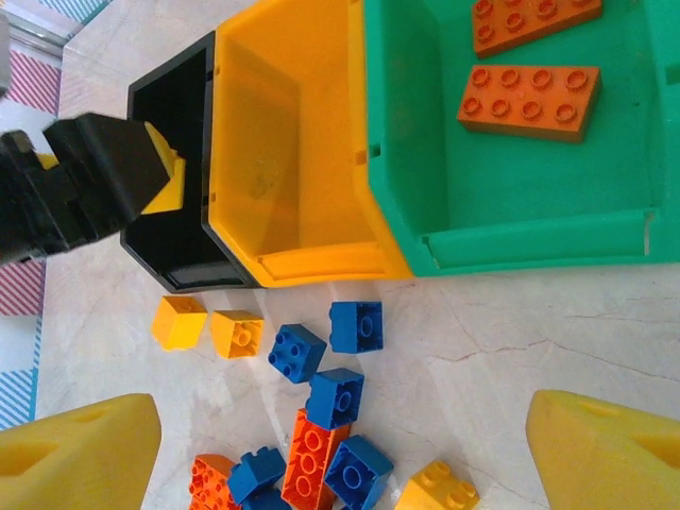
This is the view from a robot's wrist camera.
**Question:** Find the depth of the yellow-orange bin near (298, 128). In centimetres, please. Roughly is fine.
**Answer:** I'd estimate 33 cm.

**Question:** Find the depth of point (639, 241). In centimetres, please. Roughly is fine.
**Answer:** I'd estimate 17 cm.

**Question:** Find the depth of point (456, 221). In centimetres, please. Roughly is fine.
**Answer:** I'd estimate 25 cm.

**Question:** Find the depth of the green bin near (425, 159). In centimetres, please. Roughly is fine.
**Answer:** I'd estimate 23 cm.

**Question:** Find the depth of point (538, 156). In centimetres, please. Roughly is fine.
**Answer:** I'd estimate 23 cm.

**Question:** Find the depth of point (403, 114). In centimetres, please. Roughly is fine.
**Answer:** I'd estimate 21 cm.

